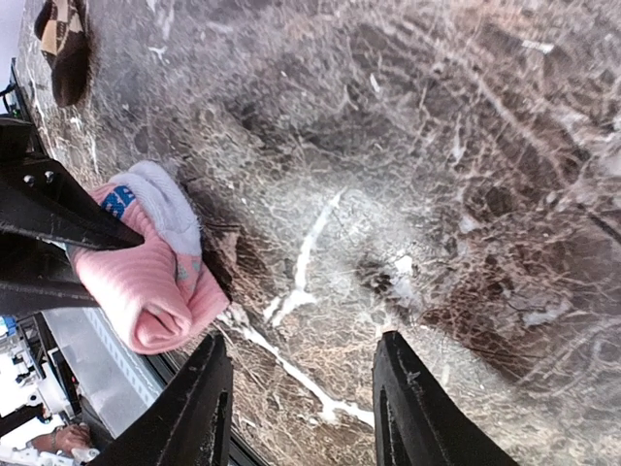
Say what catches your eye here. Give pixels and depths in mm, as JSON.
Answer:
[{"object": "brown argyle sock", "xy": [63, 49], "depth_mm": 184}, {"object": "roll", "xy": [146, 282], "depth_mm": 122}]

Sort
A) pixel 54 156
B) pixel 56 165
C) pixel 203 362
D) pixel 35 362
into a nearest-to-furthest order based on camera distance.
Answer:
pixel 203 362, pixel 56 165, pixel 54 156, pixel 35 362

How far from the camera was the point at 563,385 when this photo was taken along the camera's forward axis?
7.8 centimetres

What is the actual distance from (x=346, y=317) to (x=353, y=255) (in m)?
0.025

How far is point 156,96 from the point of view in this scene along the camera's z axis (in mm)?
152

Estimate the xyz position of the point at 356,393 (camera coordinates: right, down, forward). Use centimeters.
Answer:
(2.4, 6.7, 12.8)

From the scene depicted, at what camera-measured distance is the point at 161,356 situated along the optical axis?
23.0 cm

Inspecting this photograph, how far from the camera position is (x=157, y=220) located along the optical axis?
0.490 feet

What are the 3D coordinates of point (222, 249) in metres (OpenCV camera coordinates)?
(-0.036, 0.007, 0.151)

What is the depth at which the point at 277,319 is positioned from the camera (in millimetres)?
143

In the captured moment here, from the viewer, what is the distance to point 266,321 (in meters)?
0.146

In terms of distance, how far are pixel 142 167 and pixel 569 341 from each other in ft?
0.672

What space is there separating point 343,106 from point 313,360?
4.04 inches

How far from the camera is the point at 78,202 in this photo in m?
0.140

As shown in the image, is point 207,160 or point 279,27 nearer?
point 279,27

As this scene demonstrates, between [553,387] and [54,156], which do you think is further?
[54,156]

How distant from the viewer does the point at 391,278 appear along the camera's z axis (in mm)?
106

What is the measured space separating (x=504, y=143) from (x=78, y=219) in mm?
158
